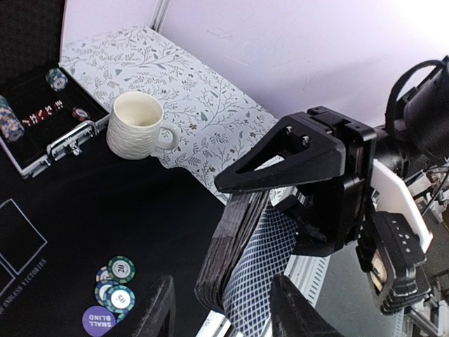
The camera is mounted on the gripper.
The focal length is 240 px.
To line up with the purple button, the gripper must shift left.
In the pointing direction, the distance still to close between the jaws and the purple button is 0.07m.
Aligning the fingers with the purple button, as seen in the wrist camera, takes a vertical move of 0.21m down.
